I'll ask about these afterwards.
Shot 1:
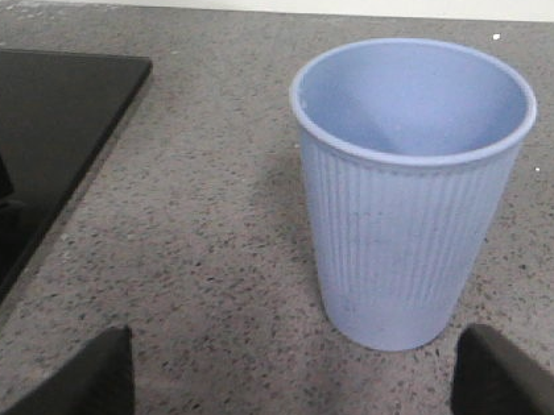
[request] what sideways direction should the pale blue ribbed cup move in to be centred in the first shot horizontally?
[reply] Left
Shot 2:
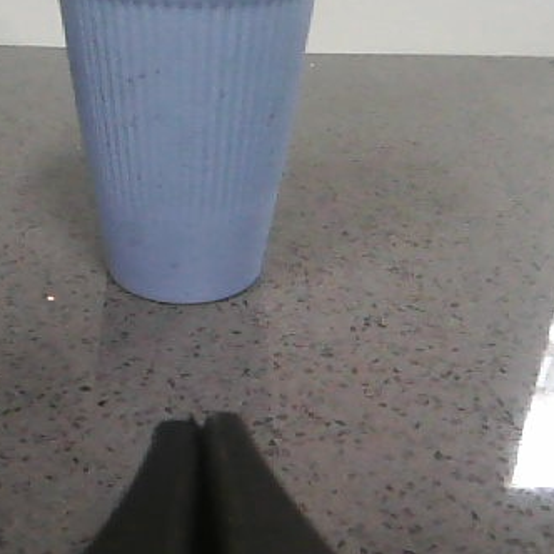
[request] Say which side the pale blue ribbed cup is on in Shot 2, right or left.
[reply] Left
